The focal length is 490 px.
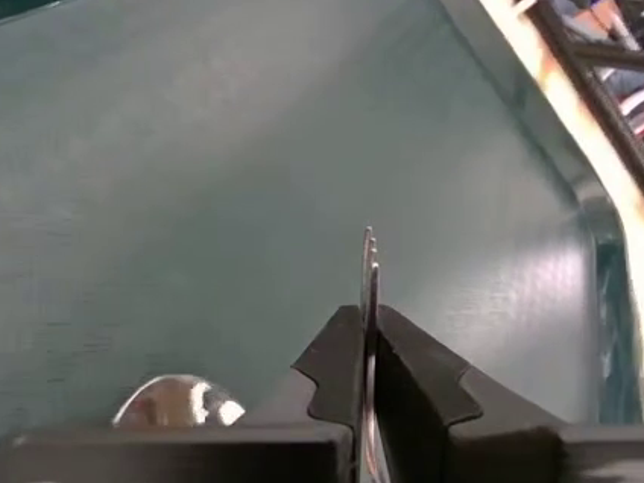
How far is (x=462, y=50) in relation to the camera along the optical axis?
37.5 centimetres

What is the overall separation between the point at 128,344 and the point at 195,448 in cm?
9.9

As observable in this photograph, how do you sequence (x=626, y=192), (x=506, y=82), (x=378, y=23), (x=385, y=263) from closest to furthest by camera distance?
(x=385, y=263) < (x=378, y=23) < (x=506, y=82) < (x=626, y=192)

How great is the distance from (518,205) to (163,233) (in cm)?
26.1

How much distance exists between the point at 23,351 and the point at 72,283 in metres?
0.020

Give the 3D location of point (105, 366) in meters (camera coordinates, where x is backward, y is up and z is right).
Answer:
(-0.119, -0.031, -0.053)

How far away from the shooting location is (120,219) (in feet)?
0.447

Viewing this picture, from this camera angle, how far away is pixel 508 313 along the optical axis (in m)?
0.265

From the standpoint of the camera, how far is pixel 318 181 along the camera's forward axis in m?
0.201

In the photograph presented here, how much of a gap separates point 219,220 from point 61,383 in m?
0.067

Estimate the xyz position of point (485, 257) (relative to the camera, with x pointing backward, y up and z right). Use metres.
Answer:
(-0.273, -0.009, 0.090)

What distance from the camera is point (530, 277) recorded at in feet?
0.991

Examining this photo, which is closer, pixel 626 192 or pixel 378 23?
pixel 378 23

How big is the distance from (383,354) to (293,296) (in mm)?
84

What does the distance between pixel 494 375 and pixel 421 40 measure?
22.4 cm

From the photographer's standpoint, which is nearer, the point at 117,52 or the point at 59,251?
the point at 59,251

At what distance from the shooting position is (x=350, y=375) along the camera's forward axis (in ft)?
0.236

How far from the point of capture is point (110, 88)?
15.1 centimetres

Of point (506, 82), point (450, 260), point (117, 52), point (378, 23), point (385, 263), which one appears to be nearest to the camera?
point (117, 52)

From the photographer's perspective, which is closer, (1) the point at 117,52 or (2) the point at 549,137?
(1) the point at 117,52

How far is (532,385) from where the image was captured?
0.253m

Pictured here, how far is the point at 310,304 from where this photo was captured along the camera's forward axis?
0.172 metres

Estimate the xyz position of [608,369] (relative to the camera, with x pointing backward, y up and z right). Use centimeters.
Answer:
(-31.6, -8.3, 18.5)
